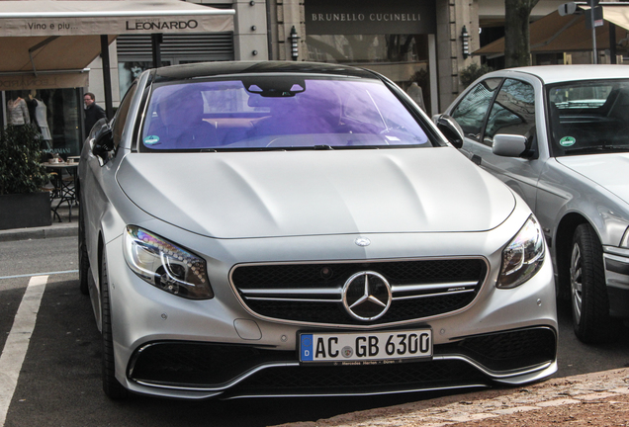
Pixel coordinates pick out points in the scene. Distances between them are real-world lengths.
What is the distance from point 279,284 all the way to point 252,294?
11cm

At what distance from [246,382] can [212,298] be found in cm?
35

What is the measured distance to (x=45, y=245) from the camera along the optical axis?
1012 cm

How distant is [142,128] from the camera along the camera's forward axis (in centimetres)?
453

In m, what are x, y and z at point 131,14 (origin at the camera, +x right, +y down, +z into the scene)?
(-2.31, -2.51, 10.63)

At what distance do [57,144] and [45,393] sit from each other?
1534cm

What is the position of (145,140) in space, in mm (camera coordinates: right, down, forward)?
(-885, -381, 4430)

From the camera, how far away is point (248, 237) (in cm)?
332

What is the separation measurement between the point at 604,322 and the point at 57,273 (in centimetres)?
498

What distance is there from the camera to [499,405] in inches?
130

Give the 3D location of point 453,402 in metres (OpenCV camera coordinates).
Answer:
(0.57, 0.78, 3.49)

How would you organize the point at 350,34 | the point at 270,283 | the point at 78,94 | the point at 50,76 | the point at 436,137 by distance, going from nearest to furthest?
the point at 270,283 < the point at 436,137 < the point at 50,76 < the point at 78,94 < the point at 350,34

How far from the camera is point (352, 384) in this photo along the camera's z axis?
3352 millimetres

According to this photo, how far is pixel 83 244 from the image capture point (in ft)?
20.2

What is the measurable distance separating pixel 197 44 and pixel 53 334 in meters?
17.2

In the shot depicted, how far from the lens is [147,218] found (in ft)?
11.4

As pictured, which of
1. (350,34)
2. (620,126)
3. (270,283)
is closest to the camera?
(270,283)

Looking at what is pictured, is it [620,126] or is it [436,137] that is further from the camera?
[620,126]

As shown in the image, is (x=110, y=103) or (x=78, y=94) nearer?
(x=110, y=103)

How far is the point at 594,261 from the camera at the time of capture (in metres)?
4.70

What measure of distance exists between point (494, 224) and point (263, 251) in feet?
3.23

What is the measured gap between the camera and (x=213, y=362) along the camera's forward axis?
3318 millimetres

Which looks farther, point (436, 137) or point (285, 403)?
point (436, 137)
